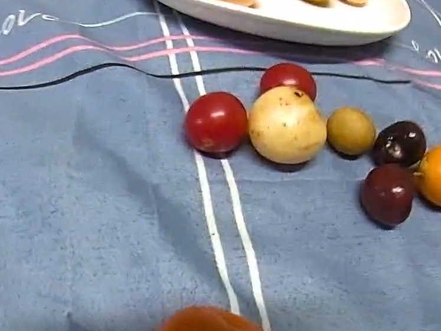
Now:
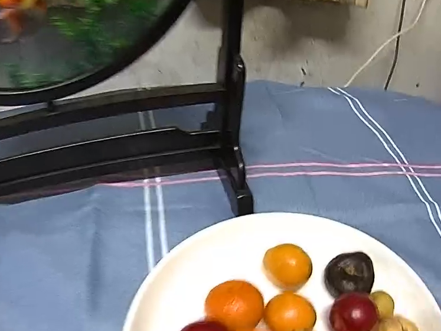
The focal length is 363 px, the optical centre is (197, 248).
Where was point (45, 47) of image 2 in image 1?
out of view
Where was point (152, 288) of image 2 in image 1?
out of view
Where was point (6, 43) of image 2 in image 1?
out of view
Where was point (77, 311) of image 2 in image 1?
out of view
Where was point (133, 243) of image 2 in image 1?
out of view
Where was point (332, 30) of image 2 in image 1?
out of view
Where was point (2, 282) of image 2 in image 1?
out of view
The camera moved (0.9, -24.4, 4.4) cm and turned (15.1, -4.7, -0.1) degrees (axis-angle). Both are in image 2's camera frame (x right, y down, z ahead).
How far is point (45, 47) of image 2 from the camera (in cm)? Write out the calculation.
Same point in image 1: out of view, so can't triangulate
Depth by eye ≈ 25.1 cm
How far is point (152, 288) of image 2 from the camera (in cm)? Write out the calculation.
Same point in image 1: out of view, so can't triangulate
Depth by eye ≈ 27.1 cm
